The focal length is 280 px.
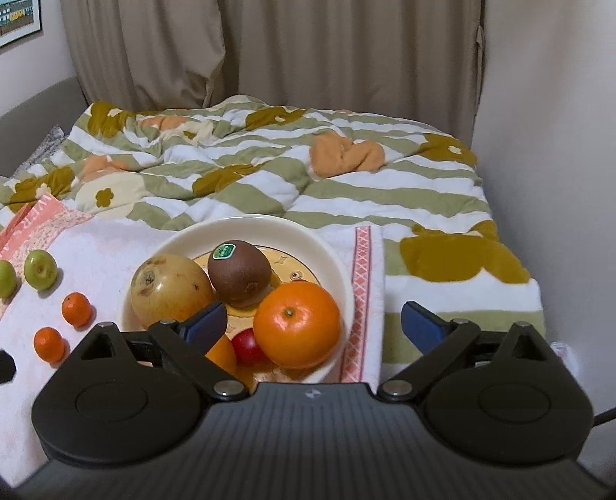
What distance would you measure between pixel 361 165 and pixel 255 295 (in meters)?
0.617

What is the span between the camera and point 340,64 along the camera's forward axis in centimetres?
109.4

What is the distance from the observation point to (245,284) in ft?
0.738

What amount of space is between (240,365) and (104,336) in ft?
0.457

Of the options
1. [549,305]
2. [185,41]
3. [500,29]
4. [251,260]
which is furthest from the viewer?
[185,41]

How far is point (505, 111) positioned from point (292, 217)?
2.625 ft

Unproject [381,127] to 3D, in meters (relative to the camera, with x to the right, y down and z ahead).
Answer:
(0.260, -0.406, 0.992)

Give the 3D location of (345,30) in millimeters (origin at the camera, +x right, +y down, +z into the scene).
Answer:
(144, -862, 971)

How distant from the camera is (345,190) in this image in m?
0.709

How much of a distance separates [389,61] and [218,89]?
0.791m

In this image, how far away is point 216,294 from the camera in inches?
9.16

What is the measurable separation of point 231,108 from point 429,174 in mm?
847

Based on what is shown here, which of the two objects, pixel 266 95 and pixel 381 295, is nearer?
pixel 381 295

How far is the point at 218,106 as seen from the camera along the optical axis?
1151 mm

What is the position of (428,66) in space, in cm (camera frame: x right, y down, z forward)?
(51.5, -74.9, 102.6)

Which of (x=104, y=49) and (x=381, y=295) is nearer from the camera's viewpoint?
(x=381, y=295)

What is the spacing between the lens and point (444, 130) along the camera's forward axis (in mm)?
1201

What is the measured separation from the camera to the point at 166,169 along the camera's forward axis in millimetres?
791

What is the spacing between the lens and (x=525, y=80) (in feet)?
1.895

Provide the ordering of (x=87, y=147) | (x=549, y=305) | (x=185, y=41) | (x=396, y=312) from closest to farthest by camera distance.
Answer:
(x=396, y=312) → (x=549, y=305) → (x=87, y=147) → (x=185, y=41)

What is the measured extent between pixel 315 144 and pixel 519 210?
63.7 centimetres

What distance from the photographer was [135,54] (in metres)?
1.018

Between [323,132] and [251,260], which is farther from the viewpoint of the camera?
[323,132]
